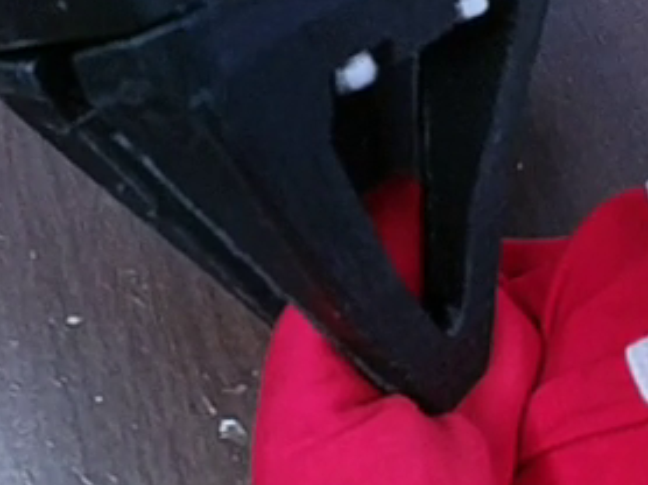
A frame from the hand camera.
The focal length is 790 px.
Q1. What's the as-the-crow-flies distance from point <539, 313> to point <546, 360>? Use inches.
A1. 0.4 inches

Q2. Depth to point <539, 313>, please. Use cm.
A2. 14.1 centimetres

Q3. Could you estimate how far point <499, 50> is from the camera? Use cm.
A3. 10.1 centimetres

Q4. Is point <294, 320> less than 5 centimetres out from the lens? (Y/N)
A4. N

